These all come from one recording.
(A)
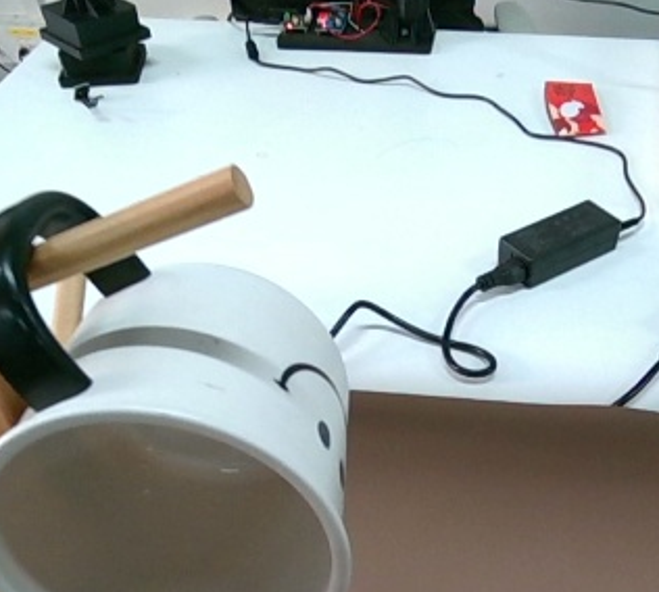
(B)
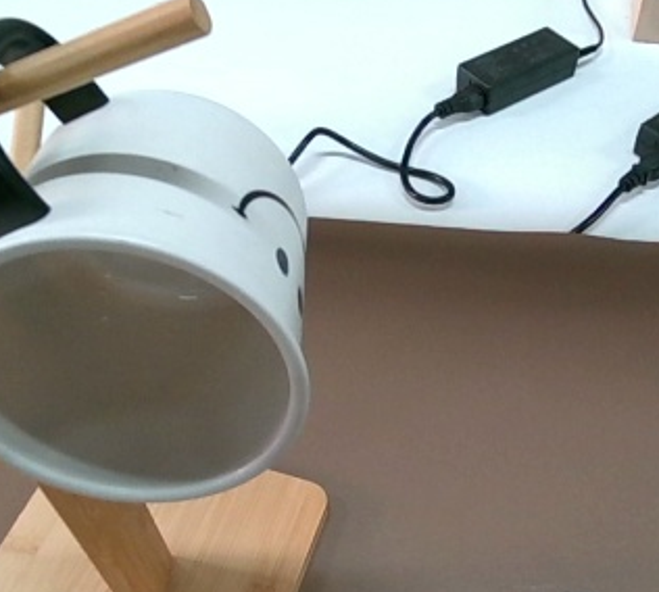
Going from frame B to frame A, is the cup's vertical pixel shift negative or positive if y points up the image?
negative
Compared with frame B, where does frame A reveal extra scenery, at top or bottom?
top
